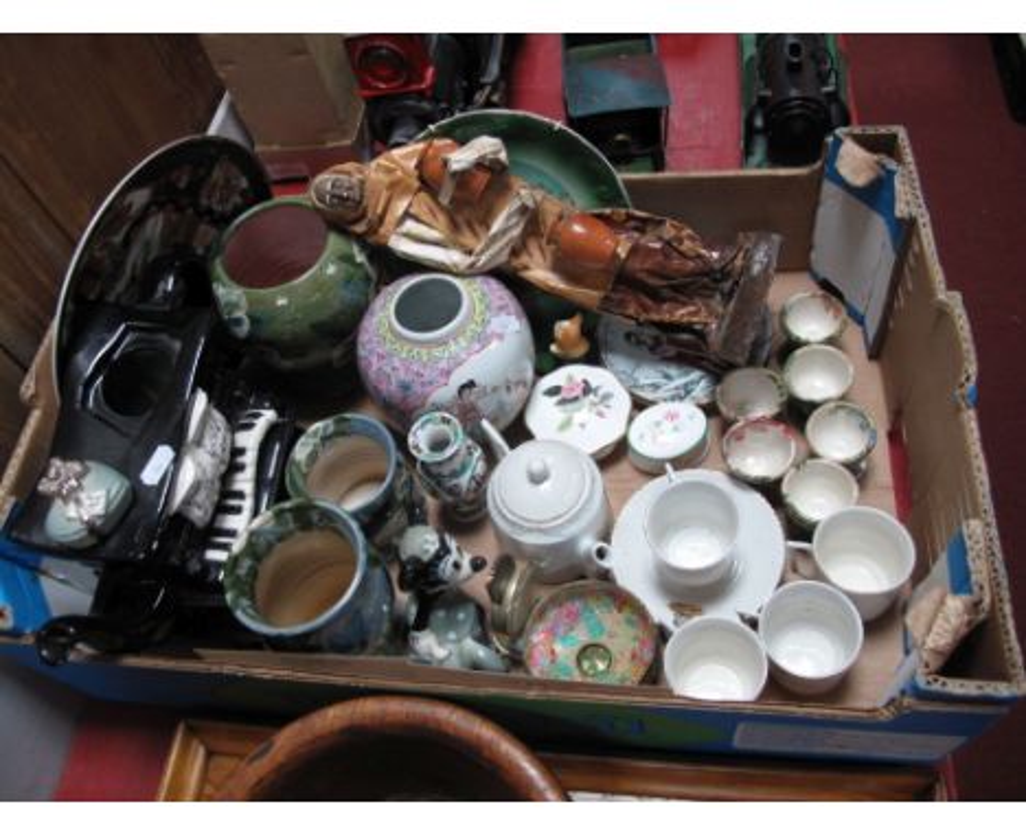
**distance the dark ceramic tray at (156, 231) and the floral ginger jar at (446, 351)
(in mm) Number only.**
206

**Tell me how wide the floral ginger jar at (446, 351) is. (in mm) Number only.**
111

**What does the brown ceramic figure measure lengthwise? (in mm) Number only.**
298

